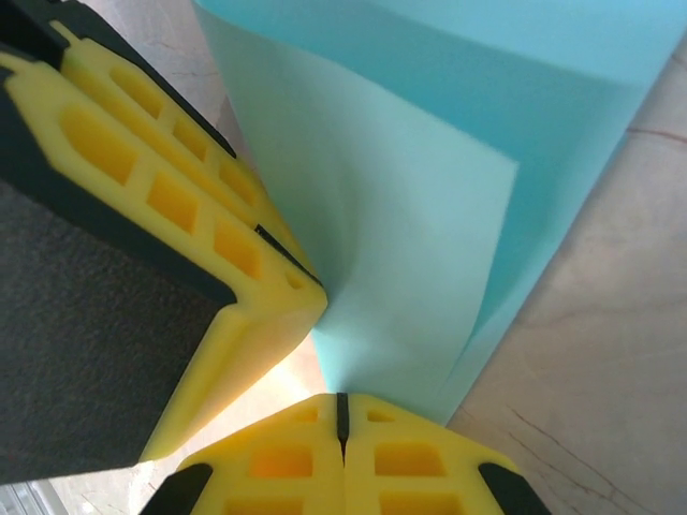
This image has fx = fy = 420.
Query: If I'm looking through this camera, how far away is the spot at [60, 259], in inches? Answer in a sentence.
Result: The spot at [60, 259] appears at a camera distance of 1.6 in.
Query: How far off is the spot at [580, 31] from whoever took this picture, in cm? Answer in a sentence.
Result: The spot at [580, 31] lies at roughly 5.8 cm from the camera.
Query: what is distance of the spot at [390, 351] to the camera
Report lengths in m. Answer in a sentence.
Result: The distance between the lens and the spot at [390, 351] is 0.086 m.
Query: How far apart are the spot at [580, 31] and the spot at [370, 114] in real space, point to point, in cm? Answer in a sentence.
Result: The 3D distance between the spot at [580, 31] and the spot at [370, 114] comes to 3.5 cm.
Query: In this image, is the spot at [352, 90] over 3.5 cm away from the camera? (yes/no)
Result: Yes
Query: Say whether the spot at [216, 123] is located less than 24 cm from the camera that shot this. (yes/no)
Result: Yes
